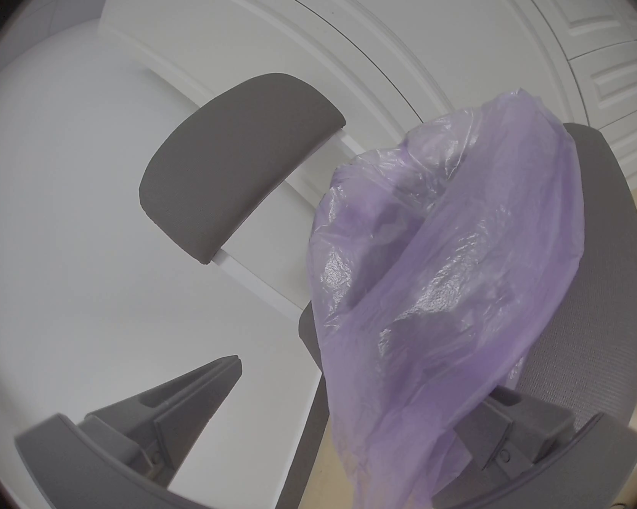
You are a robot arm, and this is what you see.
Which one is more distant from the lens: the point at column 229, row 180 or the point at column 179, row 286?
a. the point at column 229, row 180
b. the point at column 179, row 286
b
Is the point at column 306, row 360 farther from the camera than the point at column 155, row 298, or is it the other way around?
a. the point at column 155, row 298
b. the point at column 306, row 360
b
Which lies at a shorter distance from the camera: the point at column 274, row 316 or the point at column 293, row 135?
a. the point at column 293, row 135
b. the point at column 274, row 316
a
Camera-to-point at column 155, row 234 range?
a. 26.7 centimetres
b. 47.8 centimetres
b
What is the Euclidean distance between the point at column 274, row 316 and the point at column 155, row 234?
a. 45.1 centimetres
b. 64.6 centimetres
a
